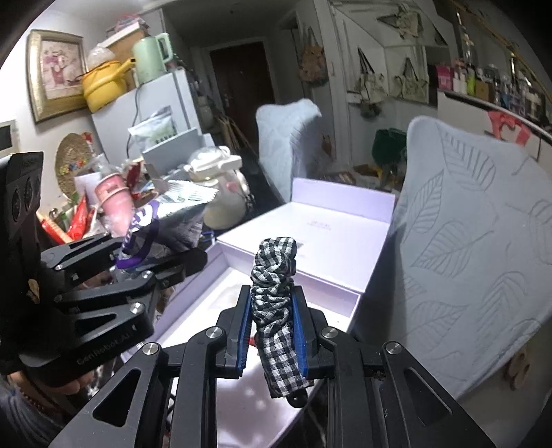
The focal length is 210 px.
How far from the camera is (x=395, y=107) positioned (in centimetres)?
152.5

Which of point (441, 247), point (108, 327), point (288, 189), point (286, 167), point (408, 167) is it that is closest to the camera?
point (108, 327)

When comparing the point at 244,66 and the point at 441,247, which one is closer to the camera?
the point at 441,247

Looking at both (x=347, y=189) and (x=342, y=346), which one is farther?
(x=347, y=189)

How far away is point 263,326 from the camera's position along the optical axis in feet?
0.326

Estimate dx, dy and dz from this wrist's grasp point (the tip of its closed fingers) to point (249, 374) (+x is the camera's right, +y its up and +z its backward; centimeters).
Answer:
(-2.7, -12.2, -7.6)

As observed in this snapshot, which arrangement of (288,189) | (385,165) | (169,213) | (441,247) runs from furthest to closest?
(385,165) > (288,189) > (441,247) > (169,213)

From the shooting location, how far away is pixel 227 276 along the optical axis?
0.329 m

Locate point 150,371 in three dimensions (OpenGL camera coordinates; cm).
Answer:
(-4.1, -4.6, -5.2)

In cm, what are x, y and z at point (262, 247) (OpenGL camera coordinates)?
(-0.6, -0.7, -12.2)

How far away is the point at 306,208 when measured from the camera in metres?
0.431

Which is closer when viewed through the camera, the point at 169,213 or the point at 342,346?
the point at 342,346

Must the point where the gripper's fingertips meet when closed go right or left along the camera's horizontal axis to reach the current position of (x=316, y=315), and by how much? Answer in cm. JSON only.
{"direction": "right", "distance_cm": 1.9}

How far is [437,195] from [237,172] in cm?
39.4

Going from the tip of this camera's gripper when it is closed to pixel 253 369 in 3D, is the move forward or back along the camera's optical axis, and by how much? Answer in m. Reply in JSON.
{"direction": "forward", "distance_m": 0.079}

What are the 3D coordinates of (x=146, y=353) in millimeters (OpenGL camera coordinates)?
(-47, -45, -61)

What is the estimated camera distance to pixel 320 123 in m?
0.394

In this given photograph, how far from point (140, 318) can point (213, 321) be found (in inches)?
8.14

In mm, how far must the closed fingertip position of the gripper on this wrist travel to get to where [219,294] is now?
200

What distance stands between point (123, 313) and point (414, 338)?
45.6cm

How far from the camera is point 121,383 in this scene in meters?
0.044

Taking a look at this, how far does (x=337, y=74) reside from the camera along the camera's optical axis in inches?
51.69

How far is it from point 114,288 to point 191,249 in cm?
6.0

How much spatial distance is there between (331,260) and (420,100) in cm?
227.1

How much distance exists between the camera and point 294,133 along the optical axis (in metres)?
0.370

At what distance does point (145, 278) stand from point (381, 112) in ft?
7.074

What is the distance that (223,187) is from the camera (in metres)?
0.373
